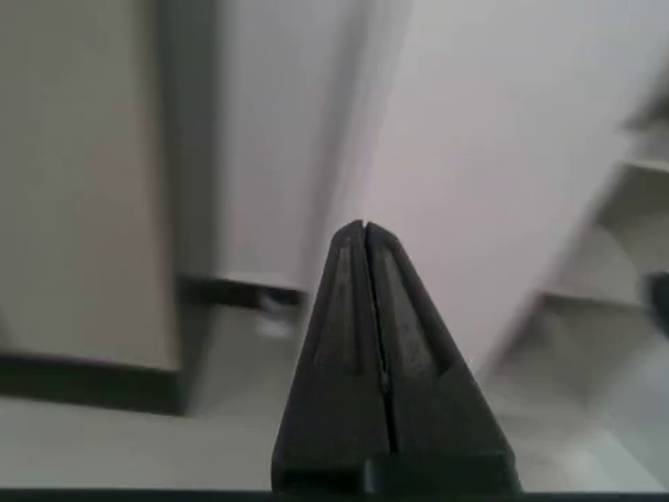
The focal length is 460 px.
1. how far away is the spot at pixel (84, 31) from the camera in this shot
approximately 36.3 centimeters
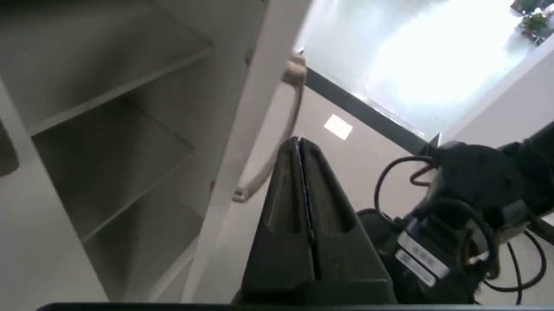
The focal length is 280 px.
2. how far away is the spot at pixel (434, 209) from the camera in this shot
approximately 26.1 centimeters
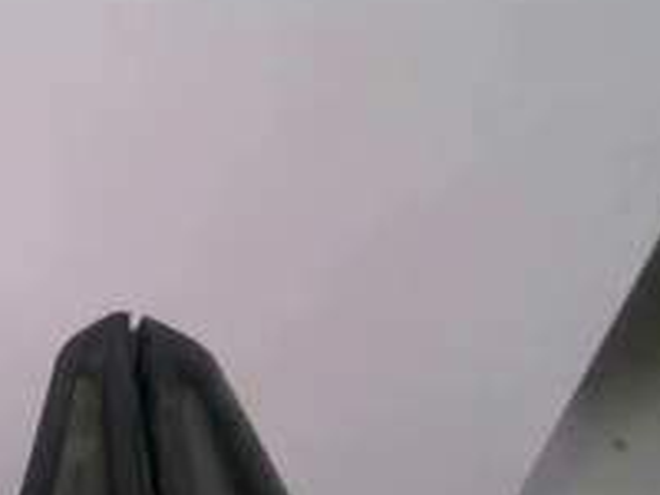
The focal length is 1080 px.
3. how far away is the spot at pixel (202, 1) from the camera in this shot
approximately 29.4 centimeters
